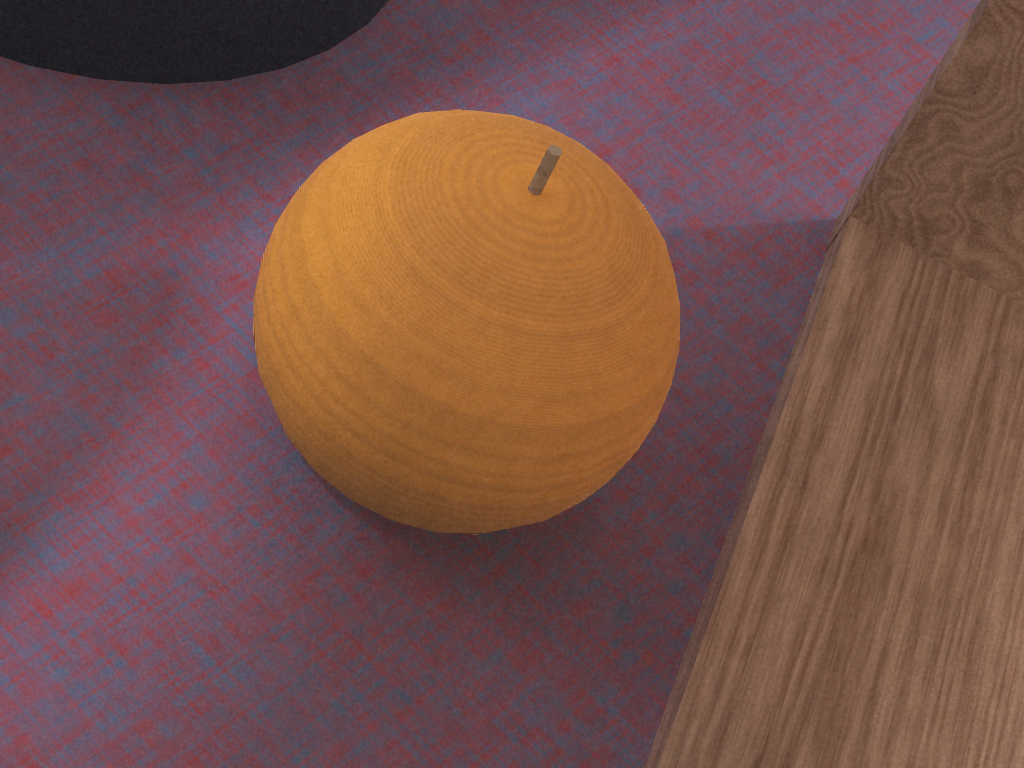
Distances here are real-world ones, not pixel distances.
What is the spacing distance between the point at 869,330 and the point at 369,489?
5.56 inches

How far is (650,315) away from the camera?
417 millimetres

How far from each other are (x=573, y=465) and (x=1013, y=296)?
0.161 meters

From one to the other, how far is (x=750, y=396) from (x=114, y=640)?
157mm

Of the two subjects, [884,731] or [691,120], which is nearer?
[884,731]

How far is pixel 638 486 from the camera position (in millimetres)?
478

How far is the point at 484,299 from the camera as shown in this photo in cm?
40.0

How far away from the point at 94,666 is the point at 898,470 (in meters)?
0.174

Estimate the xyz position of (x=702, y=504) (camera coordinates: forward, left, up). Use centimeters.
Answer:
(48.1, -3.9, -2.4)

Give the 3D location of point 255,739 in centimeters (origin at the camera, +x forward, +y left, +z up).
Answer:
(41.0, 4.4, -6.2)

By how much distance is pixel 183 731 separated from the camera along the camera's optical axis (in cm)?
40.6

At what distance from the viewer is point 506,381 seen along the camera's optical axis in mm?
401

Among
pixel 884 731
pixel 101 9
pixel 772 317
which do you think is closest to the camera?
pixel 884 731

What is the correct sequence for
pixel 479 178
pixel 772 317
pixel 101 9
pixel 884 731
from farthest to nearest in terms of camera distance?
pixel 772 317, pixel 101 9, pixel 884 731, pixel 479 178

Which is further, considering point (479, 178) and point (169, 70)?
point (169, 70)

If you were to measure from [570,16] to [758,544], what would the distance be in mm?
161

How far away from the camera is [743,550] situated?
460 millimetres

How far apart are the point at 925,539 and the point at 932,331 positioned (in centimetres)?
6.0

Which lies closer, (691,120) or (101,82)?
(101,82)

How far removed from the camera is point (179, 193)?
1.589 ft

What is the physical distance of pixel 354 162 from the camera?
16.50 inches

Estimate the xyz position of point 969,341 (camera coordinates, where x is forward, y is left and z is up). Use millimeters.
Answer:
(521, -101, 9)

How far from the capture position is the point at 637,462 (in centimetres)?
48.2
